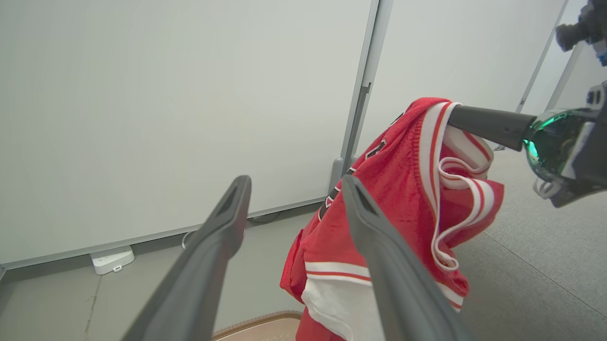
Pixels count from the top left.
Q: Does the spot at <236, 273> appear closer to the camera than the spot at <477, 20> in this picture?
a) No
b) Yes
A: b
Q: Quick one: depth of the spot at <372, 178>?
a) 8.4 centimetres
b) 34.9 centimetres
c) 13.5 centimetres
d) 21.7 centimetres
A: d
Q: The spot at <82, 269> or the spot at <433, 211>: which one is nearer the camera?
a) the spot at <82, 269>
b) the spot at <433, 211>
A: b
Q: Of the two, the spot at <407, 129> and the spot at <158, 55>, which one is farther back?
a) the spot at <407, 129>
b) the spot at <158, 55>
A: b
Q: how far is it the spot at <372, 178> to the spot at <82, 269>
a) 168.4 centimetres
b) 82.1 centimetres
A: b
